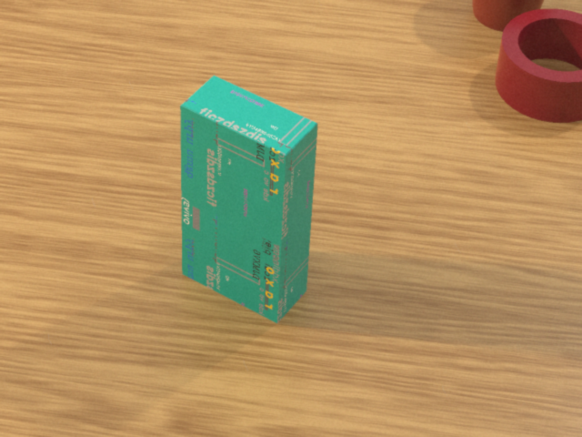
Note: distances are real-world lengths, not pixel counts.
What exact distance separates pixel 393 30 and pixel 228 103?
0.398 metres

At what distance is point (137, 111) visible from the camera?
4.769 ft

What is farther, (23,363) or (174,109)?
(174,109)

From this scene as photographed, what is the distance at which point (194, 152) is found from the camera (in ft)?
3.975

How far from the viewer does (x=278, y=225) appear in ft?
3.957

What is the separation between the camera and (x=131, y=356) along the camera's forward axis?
1253 millimetres

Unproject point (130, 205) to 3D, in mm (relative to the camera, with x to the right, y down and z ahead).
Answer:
(-135, -11, 1370)

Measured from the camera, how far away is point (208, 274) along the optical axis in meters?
1.294

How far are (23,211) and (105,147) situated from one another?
4.05 inches

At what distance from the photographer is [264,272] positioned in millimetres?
1251

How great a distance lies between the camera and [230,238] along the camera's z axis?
1.249 metres

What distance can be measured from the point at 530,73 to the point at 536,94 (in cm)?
2.2

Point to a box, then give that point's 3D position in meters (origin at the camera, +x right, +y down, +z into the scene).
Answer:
(246, 197), at (-0.033, -0.016, 1.208)

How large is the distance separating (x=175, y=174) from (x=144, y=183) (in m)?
0.029

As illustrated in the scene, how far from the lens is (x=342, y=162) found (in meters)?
1.417

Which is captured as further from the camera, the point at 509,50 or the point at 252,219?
the point at 509,50

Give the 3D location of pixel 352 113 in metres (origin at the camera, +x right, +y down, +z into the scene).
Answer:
(0.055, -0.094, 1.463)

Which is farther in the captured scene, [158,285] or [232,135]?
[158,285]
